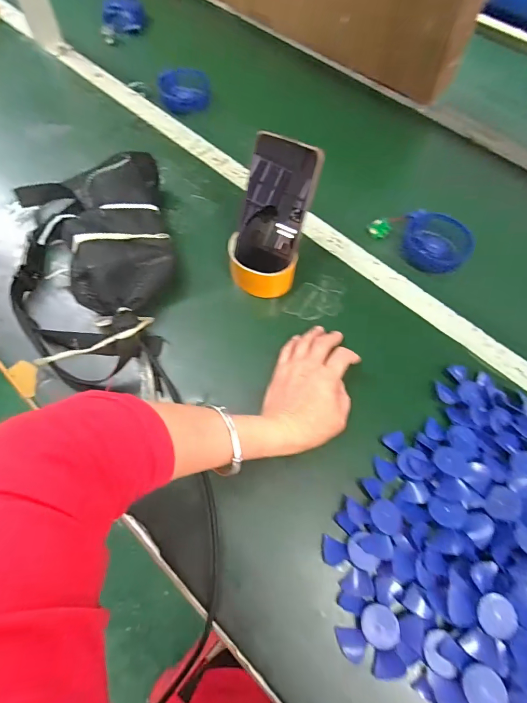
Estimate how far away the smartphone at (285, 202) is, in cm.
42.8
